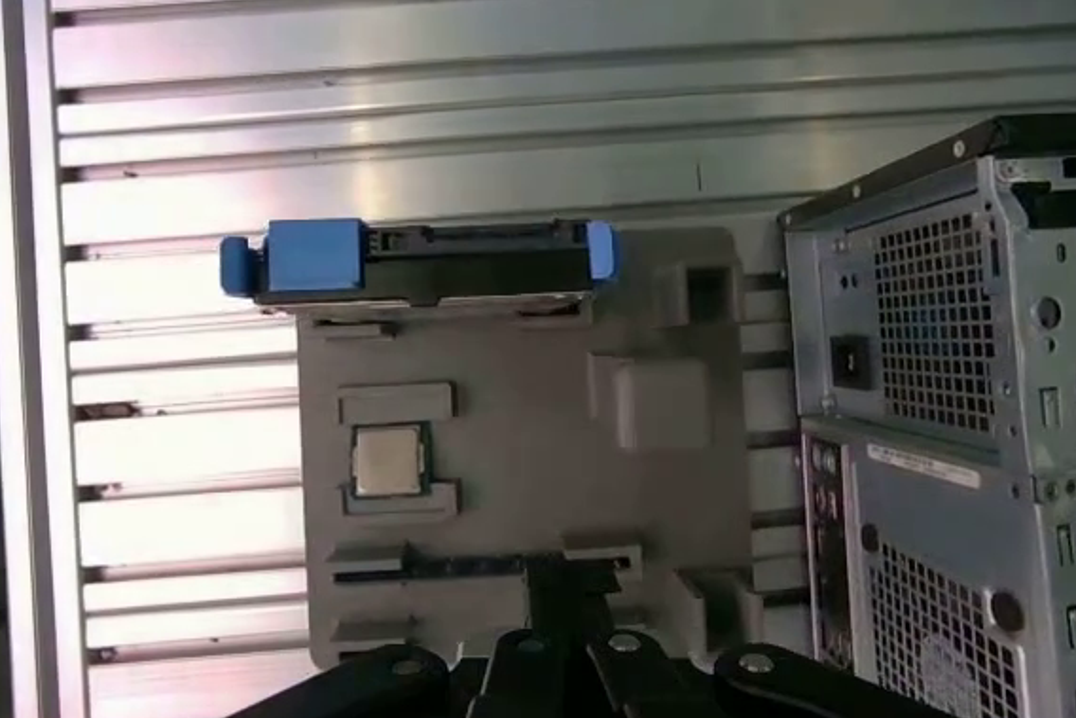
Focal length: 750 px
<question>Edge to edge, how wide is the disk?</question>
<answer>2.3 centimetres</answer>
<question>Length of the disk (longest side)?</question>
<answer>11.2 centimetres</answer>
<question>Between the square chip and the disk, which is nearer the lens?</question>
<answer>the disk</answer>
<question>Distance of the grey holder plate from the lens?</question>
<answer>36.5 centimetres</answer>
